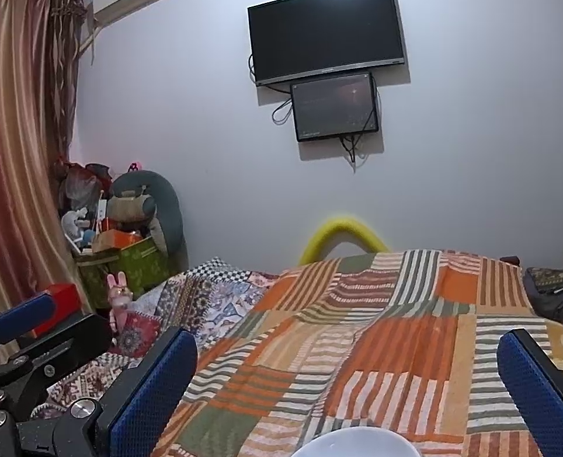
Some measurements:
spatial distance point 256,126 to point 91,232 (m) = 1.04
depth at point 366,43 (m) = 1.46
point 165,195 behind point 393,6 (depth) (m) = 0.52
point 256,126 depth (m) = 1.77
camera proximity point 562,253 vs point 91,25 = point 562,253
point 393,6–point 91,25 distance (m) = 1.94
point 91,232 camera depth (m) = 1.76
